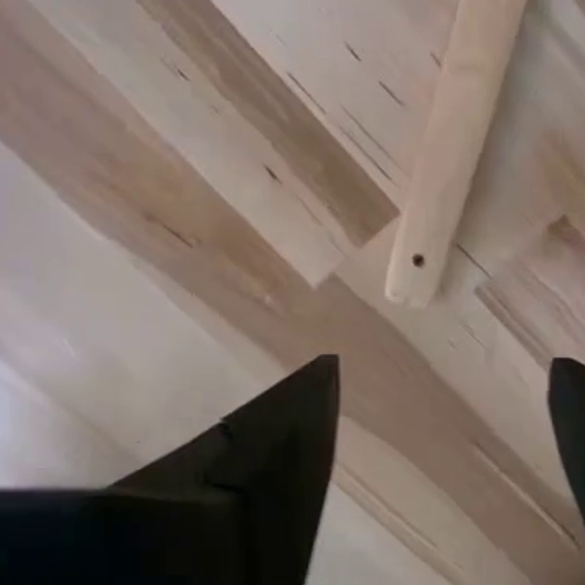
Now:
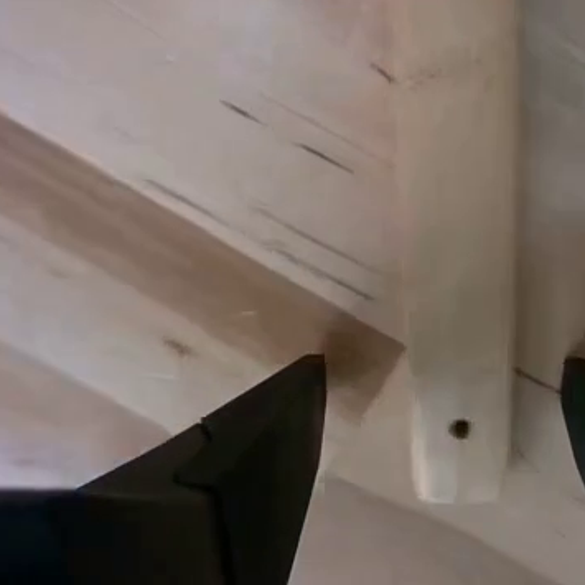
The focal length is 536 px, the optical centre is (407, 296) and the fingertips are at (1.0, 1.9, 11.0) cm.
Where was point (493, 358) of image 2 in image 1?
[446, 226]
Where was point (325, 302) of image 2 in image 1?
[366, 174]
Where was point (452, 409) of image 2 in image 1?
[417, 247]
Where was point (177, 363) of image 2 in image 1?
[270, 183]
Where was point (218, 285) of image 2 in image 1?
[308, 146]
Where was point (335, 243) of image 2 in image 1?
[382, 143]
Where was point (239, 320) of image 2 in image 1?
[311, 168]
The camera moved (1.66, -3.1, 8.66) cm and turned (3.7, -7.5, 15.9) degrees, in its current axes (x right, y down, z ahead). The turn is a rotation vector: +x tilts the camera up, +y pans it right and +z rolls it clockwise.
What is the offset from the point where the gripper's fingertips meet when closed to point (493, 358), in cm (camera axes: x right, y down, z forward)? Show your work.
In image 1: (446, 226)
Lens distortion: small
Corrected for the turn = (446, 226) rotated by (-3.7, 7.5, -15.9) degrees = (500, 242)
Shift in y = 242 - 358 = -116 px
Pixels from centre = 242 - 296 = -54 px
Depth = (focal length · move down - pixels from centre · move ahead) / shift = (536 · (-3.1) - (-54) · 8.66) / (-116) = (-1661.6 - (-467.64)) / (-116) = -1193.96 / (-116) = 10.3 cm
Right of the camera = (x - centre x) · depth / focal length = (493 - 407) · 10.3 / 536 = 1.7 cm
Down from the camera = (y - centre y) · depth / focal length = (358 - 296) · 10.3 / 536 = 1.2 cm
Offset = (right, down, depth) - fingertips = (1.7, 1.2, 10.3) - (1.0, 1.9, 11.0) = (0.7, -0.7, -0.7) cm
Would closing now pinch that exact spot? yes
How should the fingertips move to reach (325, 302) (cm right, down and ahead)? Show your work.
In image 1: (366, 174)
Lens distortion: small
Corrected for the turn = (366, 174) rotated by (-3.7, 7.5, -15.9) degrees = (409, 216)
Shift in y = 216 - 302 = -86 px
Pixels from centre = 216 - 296 = -80 px
Depth = (focal length · move down - pixels from centre · move ahead) / shift = (536 · (-3.1) - (-80) · 8.66) / (-86) = (-1661.6 - (-692.8)) / (-86) = -968.8 / (-86) = 11.3 cm
Right of the camera = (x - centre x) · depth / focal length = (325 - 407) · 11.3 / 536 = -1.7 cm
Down from the camera = (y - centre y) · depth / focal length = (302 - 296) · 11.3 / 536 = 0.1 cm
Offset = (right, down, depth) - fingertips = (-1.7, 0.1, 11.3) - (1.0, 1.9, 11.0) = (-2.7, -1.8, 0.3) cm
Would closing now pinch that exact spot? maybe
